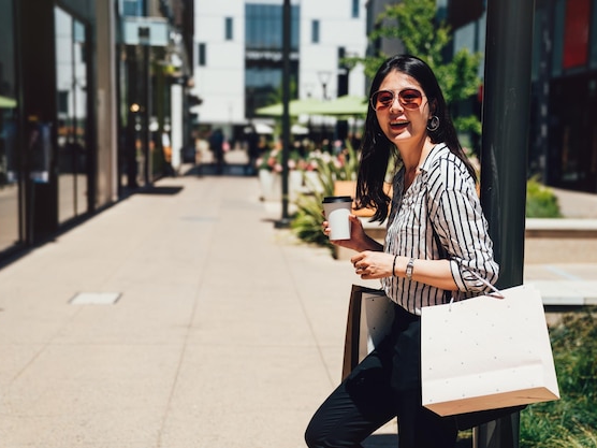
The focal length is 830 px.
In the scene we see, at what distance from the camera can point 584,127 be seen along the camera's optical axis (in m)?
28.1

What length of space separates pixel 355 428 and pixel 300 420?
2020 mm

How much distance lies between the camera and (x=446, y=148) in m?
2.69

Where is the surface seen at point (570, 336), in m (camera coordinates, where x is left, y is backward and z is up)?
(-1.74, -5.29, -0.72)

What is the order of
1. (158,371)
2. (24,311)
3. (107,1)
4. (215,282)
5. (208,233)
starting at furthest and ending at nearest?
1. (107,1)
2. (208,233)
3. (215,282)
4. (24,311)
5. (158,371)

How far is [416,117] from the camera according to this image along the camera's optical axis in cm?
273

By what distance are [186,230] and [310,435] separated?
11.8m

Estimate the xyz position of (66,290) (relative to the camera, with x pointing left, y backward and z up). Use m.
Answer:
(2.41, -8.60, -0.69)

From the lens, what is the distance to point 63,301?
26.4 feet

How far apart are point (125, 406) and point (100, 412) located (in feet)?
0.52

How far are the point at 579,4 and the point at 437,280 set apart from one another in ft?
90.3

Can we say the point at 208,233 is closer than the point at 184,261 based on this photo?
No

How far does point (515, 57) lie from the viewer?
304 cm

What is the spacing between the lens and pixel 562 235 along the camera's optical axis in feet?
34.6

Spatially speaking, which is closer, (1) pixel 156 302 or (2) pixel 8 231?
(1) pixel 156 302

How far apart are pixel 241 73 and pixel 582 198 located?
185ft

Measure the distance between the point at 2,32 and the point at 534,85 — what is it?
24.1m

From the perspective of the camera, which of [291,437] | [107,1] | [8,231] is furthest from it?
[107,1]

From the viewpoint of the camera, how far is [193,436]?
4.42 m

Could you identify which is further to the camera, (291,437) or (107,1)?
(107,1)

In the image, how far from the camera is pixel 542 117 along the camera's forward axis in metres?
29.0

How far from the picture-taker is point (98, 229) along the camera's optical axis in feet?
47.2

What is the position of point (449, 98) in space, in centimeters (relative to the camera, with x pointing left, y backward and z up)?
(-339, -1859, 283)
